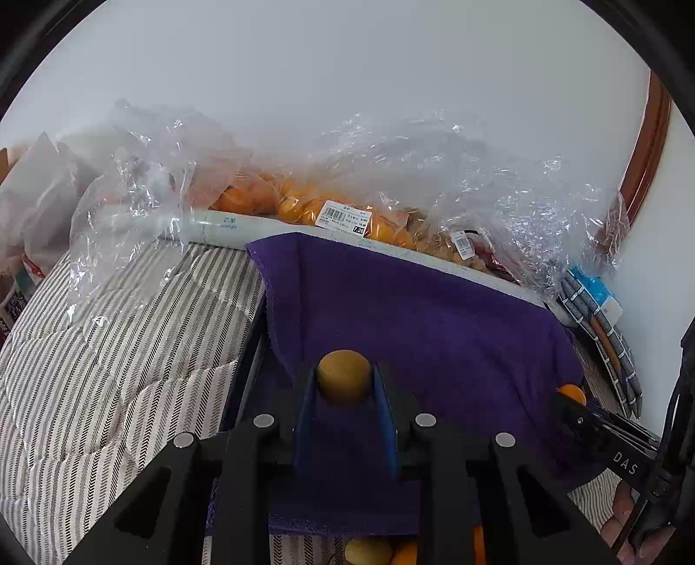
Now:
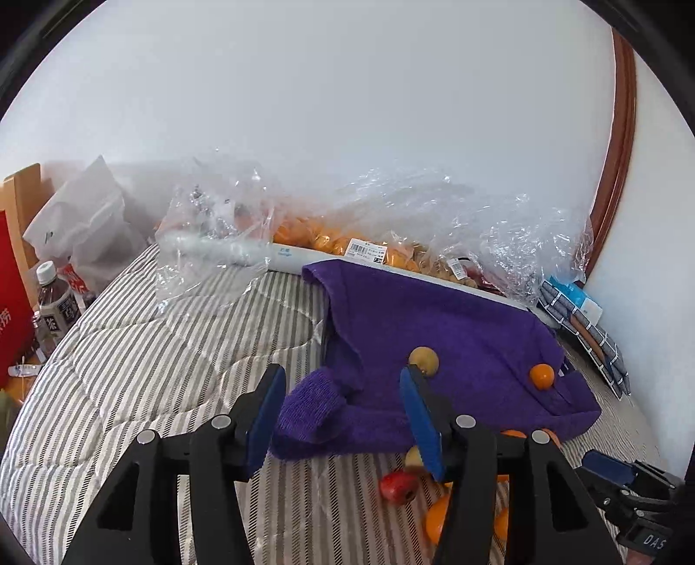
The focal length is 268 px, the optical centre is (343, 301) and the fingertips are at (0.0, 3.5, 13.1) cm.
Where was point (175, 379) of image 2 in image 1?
[82, 409]
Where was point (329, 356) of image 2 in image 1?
[260, 387]
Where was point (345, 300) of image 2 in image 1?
[297, 292]
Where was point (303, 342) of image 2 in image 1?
[232, 358]
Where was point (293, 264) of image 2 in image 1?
[238, 240]
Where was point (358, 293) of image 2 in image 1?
[320, 280]
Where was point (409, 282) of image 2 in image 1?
[397, 264]
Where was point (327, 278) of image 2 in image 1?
[271, 263]
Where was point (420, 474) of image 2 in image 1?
out of view
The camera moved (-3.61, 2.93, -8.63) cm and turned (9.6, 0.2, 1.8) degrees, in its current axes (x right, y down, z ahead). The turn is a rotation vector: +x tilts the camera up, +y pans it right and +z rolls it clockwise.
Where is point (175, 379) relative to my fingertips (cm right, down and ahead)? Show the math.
In image 1: (82, 409)
Lens distortion: too large to triangulate
Depth ≈ 16.7 cm
Right of the camera ≈ -12.7 cm
Down from the camera ≈ 5.9 cm
From the fingertips = (right, down, depth) - fingertips = (-12.7, 5.9, 16.7) - (0.0, 3.5, 13.1) = (-12.7, 2.4, 3.6) cm
Between the fingers? no
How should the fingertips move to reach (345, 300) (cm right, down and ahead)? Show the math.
In image 1: (297, 292)
Lens distortion: small
Corrected for the turn = (297, 292) rotated by (-9.6, -0.2, -1.8) degrees = (296, 339)
Parallax in x = 296 - 345 = -49 px
Pixels from centre = 296 - 343 = -47 px
Depth = (focal length · move right - pixels from centre · move ahead) / parallax = (268 · (-3.61) - (-47) · (-8.63)) / (-49) = (-967.48 - 405.61) / (-49) = -1373.09 / (-49) = 28.0 cm
Right of the camera ≈ 0.1 cm
Down from the camera ≈ 0.0 cm
From the fingertips = (right, down, depth) - fingertips = (0.1, 0.0, 28.0) - (0.0, 3.5, 13.1) = (0.1, -3.5, 14.9) cm
Between the fingers? no
